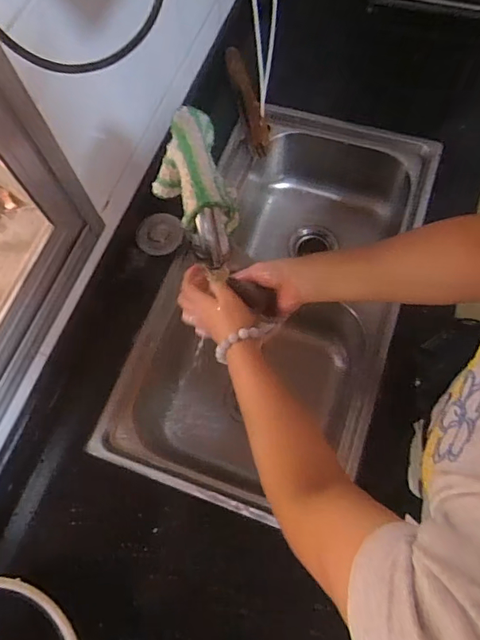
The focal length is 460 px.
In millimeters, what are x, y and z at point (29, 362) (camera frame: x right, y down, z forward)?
(-311, 63, 685)

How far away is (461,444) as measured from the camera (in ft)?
0.991

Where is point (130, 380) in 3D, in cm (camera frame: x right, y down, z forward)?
(-18.1, 10.1, 76.8)

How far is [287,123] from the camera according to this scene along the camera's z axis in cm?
92.9

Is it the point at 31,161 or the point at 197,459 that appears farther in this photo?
the point at 197,459

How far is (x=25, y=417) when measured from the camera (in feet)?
2.279

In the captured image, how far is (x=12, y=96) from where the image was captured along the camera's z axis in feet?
1.640

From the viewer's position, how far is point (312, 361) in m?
0.894

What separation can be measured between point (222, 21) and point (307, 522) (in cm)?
96.5

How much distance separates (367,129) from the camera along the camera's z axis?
90.3cm

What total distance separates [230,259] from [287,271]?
9.88 inches

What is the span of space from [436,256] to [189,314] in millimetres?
323

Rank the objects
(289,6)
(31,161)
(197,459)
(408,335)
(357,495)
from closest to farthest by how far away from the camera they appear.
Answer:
(357,495), (31,161), (408,335), (197,459), (289,6)

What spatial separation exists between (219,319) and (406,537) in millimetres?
367

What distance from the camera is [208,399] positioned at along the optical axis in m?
0.919

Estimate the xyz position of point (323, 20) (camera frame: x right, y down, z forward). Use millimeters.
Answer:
(200, -724, 1117)

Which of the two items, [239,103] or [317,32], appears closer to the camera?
[239,103]

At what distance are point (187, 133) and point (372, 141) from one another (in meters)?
0.551

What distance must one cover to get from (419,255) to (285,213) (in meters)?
0.578

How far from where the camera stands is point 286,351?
0.908 m

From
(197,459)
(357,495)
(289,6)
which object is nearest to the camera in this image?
(357,495)

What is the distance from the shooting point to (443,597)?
21.6 cm

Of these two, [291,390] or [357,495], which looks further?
[291,390]
